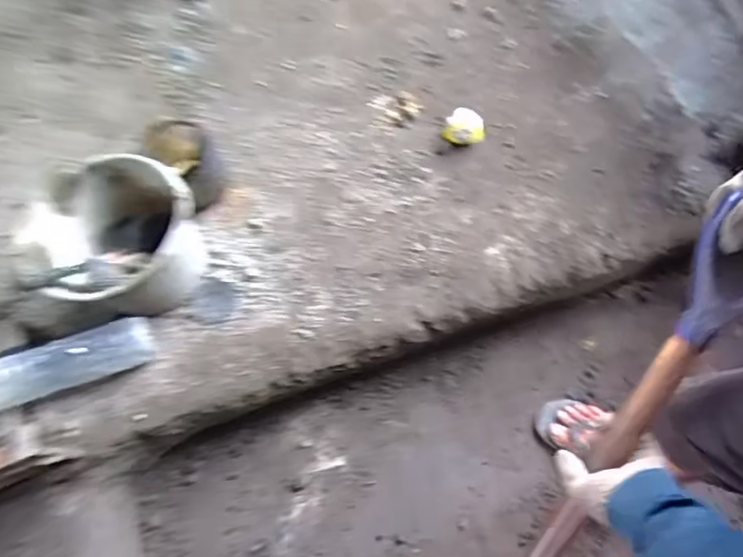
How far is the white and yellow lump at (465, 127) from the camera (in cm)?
122.3
